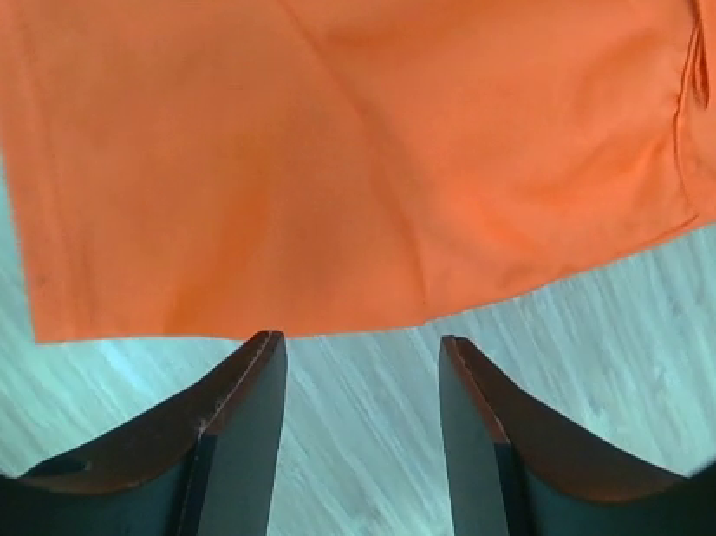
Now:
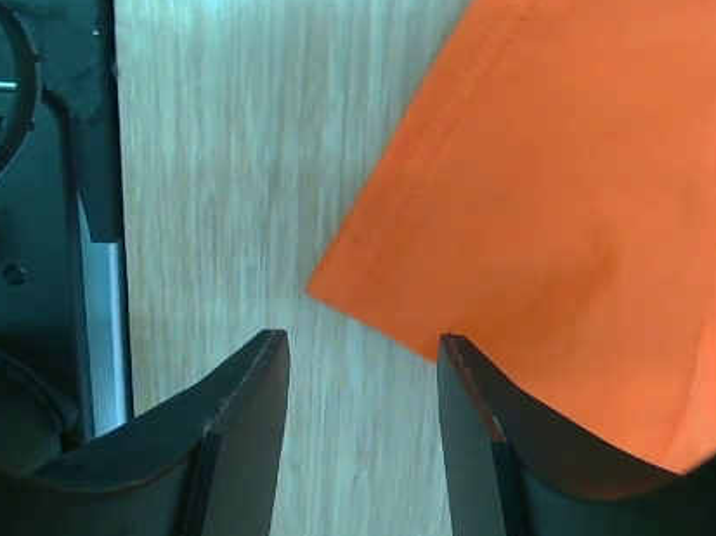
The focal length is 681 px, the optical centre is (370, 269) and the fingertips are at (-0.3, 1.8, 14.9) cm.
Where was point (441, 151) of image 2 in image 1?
[57, 164]
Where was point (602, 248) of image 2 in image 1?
[253, 162]
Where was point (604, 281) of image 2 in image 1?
[272, 187]
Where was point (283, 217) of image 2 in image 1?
out of view
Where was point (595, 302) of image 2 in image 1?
[276, 208]
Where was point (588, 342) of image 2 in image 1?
[293, 243]
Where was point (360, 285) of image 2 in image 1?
[75, 311]
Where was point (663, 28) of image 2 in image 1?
out of view
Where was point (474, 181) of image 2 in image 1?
[103, 173]
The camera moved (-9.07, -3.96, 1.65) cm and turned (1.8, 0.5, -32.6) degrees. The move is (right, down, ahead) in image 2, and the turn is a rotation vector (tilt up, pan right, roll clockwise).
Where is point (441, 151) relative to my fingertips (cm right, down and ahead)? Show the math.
Same point in image 1: (57, 164)
Lens distortion: small
Corrected for the turn = (57, 164) rotated by (-1.8, -0.5, 32.6) degrees = (152, 32)
Disparity in x = 152 - 441 = -289 px
Pixels from centre = 152 - 370 = -218 px
Depth = (focal length × move right - pixels from centre × move ahead) / disparity = (681 × (-9.07) - (-218) × 1.65) / (-289) = (-6176.67 - (-359.7)) / (-289) = -5816.97 / (-289) = 20.1 cm
Right of the camera = (x - centre x) × depth / focal length = (441 - 370) × 20.1 / 681 = 2.1 cm
Down from the camera = (y - centre y) × depth / focal length = (151 - 269) × 20.1 / 681 = -3.5 cm
From the fingertips = (right, down, depth) - fingertips = (2.1, -3.5, 20.1) - (-0.3, 1.8, 14.9) = (2.4, -5.3, 5.2) cm
Between the fingers? no
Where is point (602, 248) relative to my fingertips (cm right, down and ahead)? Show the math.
Same point in image 1: (253, 162)
Lens distortion: small
Corrected for the turn = (253, 162) rotated by (-1.8, -0.5, 32.6) degrees = (318, 135)
Disparity in x = 318 - 602 = -284 px
Pixels from centre = 318 - 370 = -52 px
Depth = (focal length × move right - pixels from centre × move ahead) / disparity = (681 × (-9.07) - (-52) × 1.65) / (-284) = (-6176.67 - (-85.8)) / (-284) = -6090.87 / (-284) = 21.4 cm
Right of the camera = (x - centre x) × depth / focal length = (602 - 370) × 21.4 / 681 = 7.3 cm
Down from the camera = (y - centre y) × depth / focal length = (248 - 269) × 21.4 / 681 = -0.7 cm
From the fingertips = (right, down, depth) - fingertips = (7.3, -0.7, 21.4) - (-0.3, 1.8, 14.9) = (7.6, -2.5, 6.5) cm
Between the fingers? no
